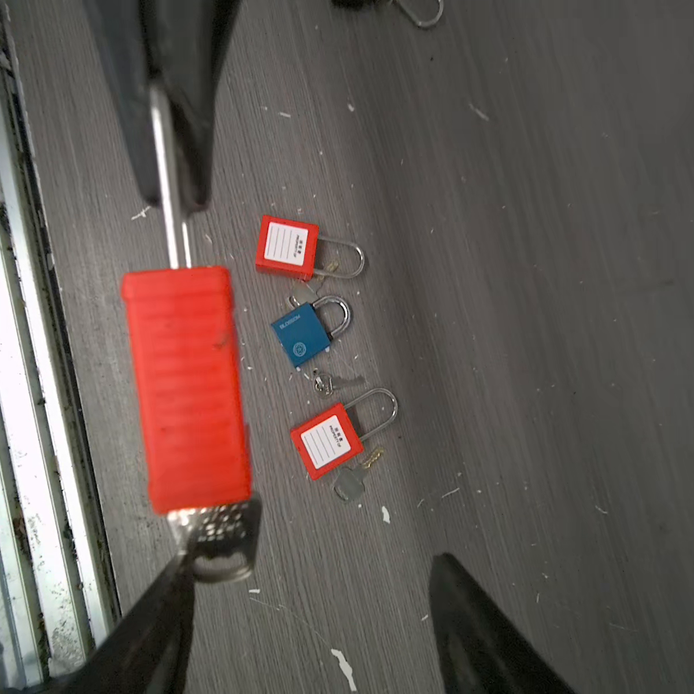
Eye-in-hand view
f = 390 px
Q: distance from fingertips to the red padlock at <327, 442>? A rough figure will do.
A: 198 mm
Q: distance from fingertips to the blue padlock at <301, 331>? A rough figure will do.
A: 218 mm
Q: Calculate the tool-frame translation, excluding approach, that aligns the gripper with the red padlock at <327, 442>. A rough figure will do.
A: right by 11 mm / down by 101 mm
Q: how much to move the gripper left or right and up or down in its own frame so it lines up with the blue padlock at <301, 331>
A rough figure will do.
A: left by 9 mm / down by 36 mm
